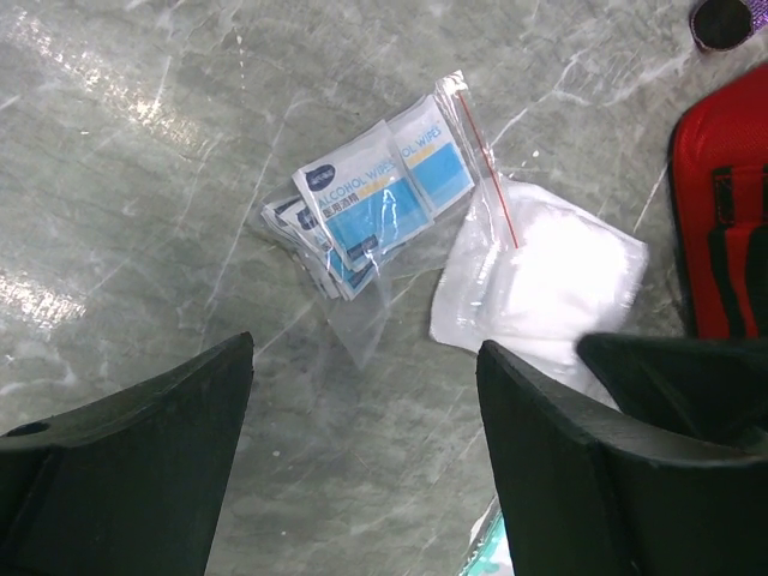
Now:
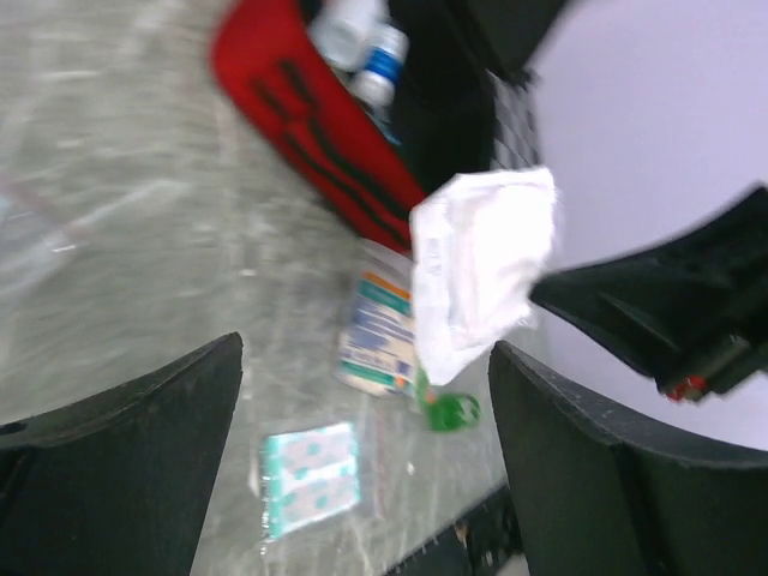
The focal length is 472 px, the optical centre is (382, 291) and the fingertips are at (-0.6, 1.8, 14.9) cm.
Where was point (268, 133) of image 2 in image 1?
[684, 226]
